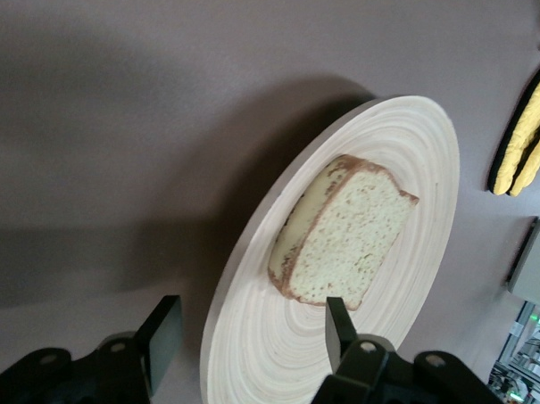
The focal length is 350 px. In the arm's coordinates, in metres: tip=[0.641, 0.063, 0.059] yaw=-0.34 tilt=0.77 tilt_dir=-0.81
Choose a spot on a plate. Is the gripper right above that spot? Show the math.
Plate: at (405, 154)
Spot straight below the gripper: (227, 302)
Gap right in the picture ≈ 0.190 m
Gap up in the picture ≈ 0.036 m
Picture right, in the arm's axes = (cos(yaw), sin(yaw)) = (cos(-0.34), sin(-0.34)) = (0.943, -0.333)
Picture up, in the arm's axes = (-sin(yaw), cos(yaw)) = (0.333, 0.943)
Move = gap right * picture right + gap up * picture up = 0.190 * (0.943, -0.333) + 0.036 * (0.333, 0.943) = (0.191, -0.029) m
Goal = tip + move = (0.641, 0.063) + (0.191, -0.029) = (0.832, 0.034) m
Length of the move = sqrt(0.191^2 + (-0.029)^2) = 0.193 m
Lined up (within 0.02 m)? 0.193 >= 0.02, so no
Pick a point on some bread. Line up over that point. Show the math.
Bread: at (343, 238)
Spot straight below the gripper: (227, 302)
Gap right in the picture ≈ 0.096 m
Gap up in the picture ≈ -0.002 m
Picture right, in the arm's axes = (cos(yaw), sin(yaw)) = (cos(-0.34), sin(-0.34)) = (0.943, -0.333)
Picture up, in the arm's axes = (-sin(yaw), cos(yaw)) = (0.333, 0.943)
Move = gap right * picture right + gap up * picture up = 0.096 * (0.943, -0.333) + (-0.002) * (0.333, 0.943) = (0.090, -0.034) m
Goal = tip + move = (0.641, 0.063) + (0.090, -0.034) = (0.731, 0.029) m
Length of the move = sqrt(0.090^2 + (-0.034)^2) = 0.096 m
Lined up before the move (within 0.02 m)? 0.096 >= 0.02, so no
